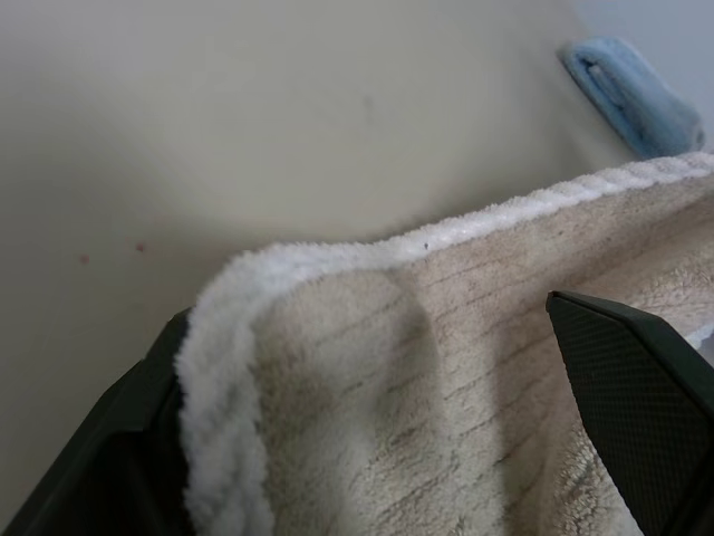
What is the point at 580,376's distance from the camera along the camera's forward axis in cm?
8.8

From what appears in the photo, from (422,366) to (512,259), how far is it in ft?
0.162

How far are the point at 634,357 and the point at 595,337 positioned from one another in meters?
0.012

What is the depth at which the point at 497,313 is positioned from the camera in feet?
0.405

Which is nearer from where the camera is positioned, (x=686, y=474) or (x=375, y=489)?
(x=686, y=474)

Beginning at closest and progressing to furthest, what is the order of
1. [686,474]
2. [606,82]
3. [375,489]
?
[686,474] < [375,489] < [606,82]

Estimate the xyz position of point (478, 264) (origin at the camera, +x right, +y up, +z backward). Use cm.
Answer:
(3.4, 0.2, -12.5)

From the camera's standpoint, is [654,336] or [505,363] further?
[505,363]

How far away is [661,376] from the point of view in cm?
6.6

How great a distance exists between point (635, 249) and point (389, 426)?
11.1 cm

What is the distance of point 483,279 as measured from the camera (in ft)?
0.408

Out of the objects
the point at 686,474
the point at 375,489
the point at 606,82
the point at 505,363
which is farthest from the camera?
the point at 606,82

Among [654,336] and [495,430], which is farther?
[495,430]

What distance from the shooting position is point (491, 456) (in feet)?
0.340

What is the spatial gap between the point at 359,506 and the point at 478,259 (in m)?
0.073

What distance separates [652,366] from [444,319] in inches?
2.01

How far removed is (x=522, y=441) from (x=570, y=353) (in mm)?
30

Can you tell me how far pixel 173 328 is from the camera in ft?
0.241

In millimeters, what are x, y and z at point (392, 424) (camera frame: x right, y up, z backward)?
(7, -32, -91)

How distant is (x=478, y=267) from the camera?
0.125 metres

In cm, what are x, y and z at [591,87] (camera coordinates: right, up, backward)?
(24.6, 19.4, -45.6)

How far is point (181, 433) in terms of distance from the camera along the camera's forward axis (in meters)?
0.066

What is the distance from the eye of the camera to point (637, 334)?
73 millimetres
